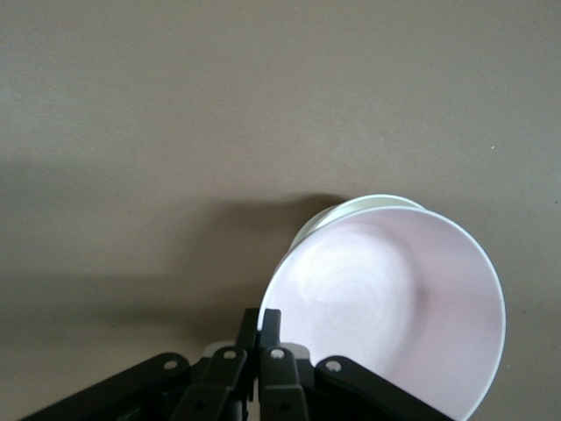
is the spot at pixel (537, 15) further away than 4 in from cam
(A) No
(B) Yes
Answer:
B
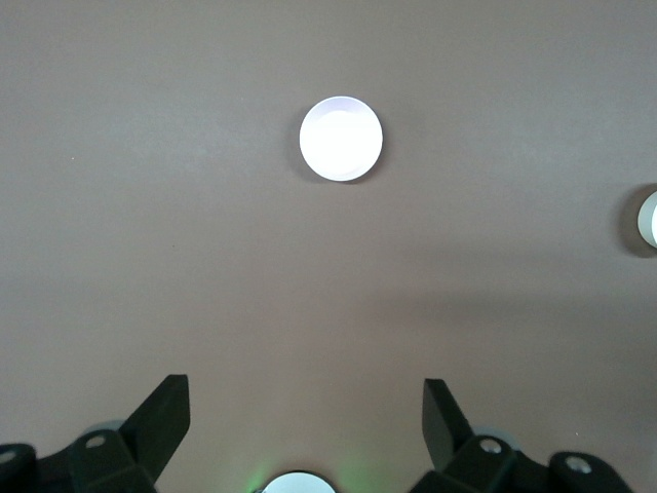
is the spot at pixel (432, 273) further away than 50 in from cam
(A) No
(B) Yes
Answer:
A
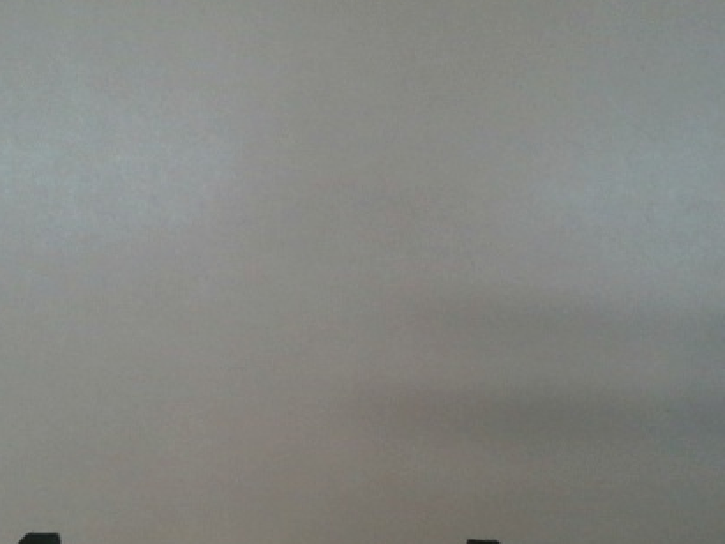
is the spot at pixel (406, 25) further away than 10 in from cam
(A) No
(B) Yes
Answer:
B
